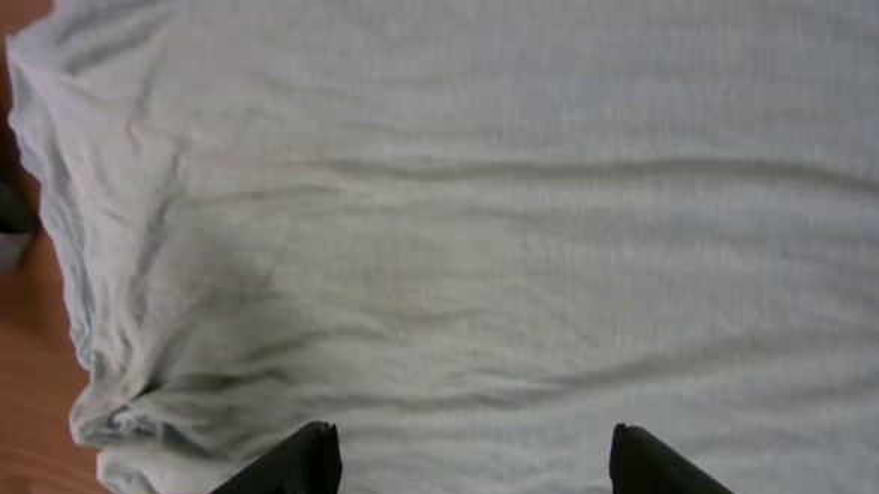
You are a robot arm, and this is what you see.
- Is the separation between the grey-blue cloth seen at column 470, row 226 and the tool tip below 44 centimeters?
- yes
